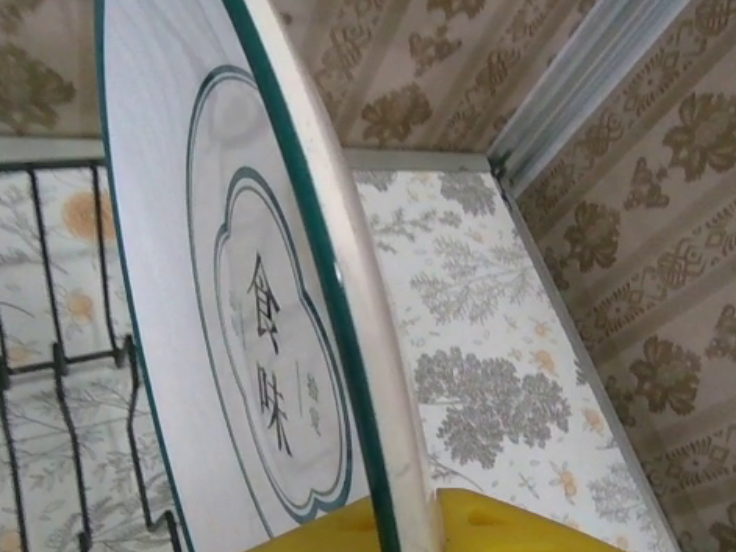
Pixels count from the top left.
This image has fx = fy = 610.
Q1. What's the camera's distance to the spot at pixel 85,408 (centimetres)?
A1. roughly 34.2 cm

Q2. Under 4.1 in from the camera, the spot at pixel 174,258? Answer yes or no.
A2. no

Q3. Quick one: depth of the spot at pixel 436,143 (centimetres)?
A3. roughly 58.7 cm

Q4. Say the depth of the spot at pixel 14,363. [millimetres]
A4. roughly 342 mm

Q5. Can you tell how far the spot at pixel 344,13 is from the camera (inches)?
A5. roughly 16.9 in

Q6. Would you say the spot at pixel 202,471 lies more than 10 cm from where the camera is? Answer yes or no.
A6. yes

